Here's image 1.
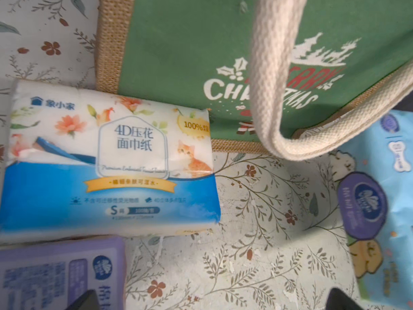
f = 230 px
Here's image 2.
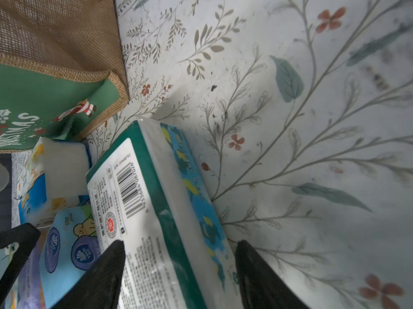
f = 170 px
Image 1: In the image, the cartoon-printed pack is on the right.
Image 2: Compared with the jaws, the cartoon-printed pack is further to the left in the image.
